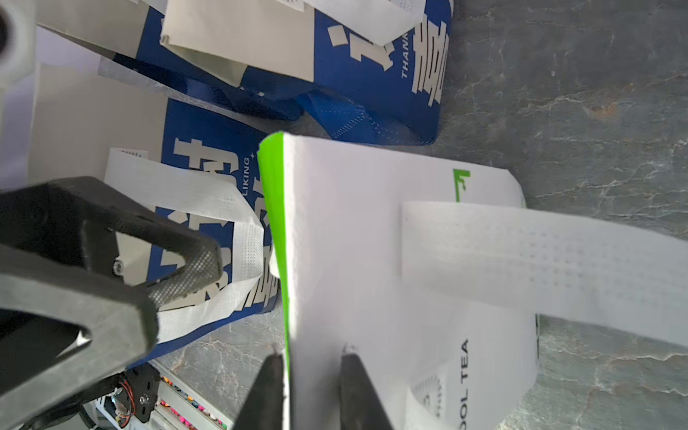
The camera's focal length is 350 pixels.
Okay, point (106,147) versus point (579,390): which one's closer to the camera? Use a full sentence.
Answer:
Comparing how far point (106,147) and point (579,390) are from the camera, the nearer is point (106,147).
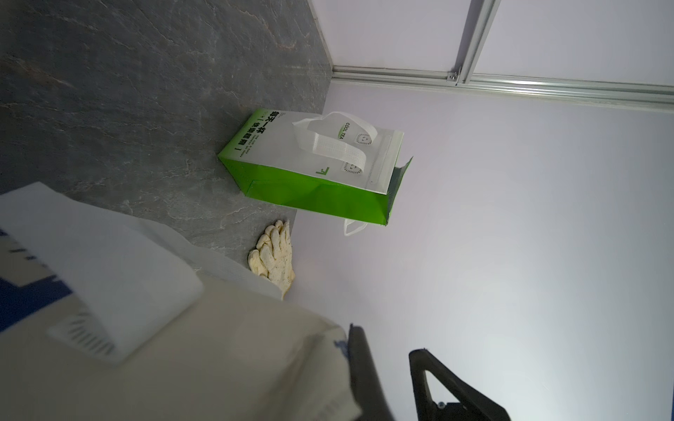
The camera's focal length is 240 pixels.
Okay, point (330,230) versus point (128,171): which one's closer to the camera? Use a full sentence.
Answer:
Comparing how far point (330,230) and point (128,171) are from the camera, the nearer is point (128,171).
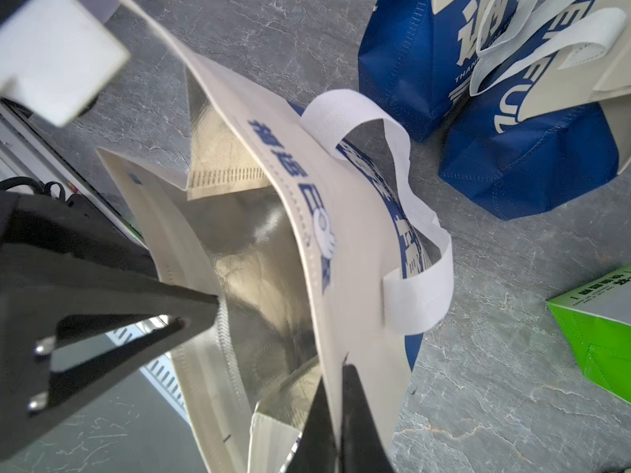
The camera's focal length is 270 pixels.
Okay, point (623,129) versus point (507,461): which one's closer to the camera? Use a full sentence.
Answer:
Comparing how far point (623,129) and point (507,461) are from the camera, the nearer is point (623,129).
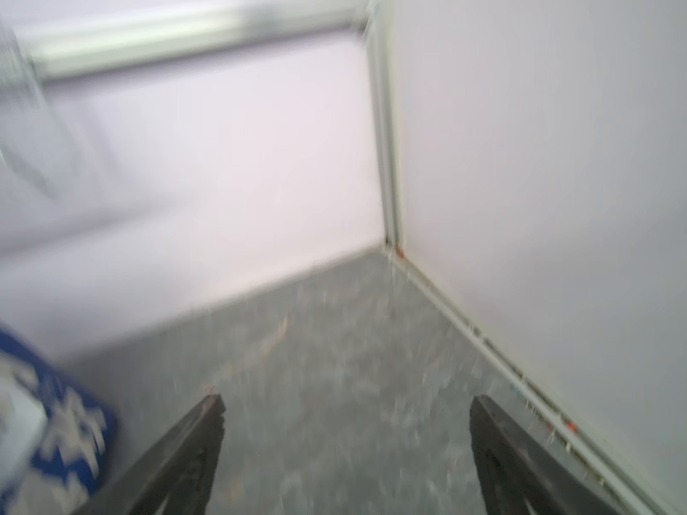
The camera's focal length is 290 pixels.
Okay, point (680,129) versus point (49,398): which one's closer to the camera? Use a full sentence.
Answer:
Comparing how far point (680,129) and point (49,398) are from the camera, the nearer is point (680,129).
